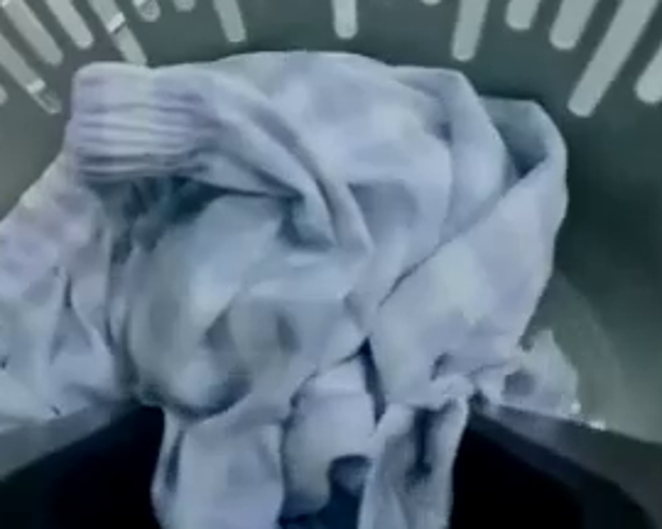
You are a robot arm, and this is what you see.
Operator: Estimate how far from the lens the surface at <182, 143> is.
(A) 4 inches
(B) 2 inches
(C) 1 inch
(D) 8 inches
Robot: (A) 4 inches
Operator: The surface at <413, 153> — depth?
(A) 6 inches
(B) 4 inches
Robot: (B) 4 inches
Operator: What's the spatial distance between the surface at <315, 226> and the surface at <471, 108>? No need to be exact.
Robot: 2 inches
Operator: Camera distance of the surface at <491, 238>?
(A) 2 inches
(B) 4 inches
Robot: (B) 4 inches
